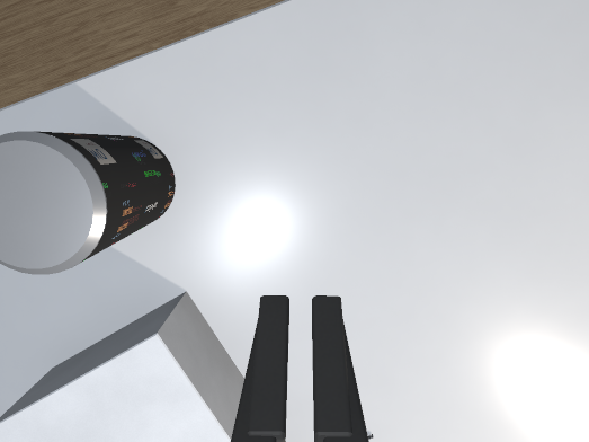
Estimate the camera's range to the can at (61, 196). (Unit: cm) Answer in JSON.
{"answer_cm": 18.2}
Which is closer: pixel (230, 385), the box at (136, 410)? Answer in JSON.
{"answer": "box at (136, 410)"}
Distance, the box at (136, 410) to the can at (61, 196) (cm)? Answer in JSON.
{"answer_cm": 14.9}
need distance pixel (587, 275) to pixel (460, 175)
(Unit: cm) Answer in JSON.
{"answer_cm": 13.2}
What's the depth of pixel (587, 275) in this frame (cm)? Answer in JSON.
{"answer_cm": 31.9}
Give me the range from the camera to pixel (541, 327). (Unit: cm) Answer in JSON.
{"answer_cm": 32.7}
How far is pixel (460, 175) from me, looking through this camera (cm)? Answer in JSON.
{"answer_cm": 30.4}
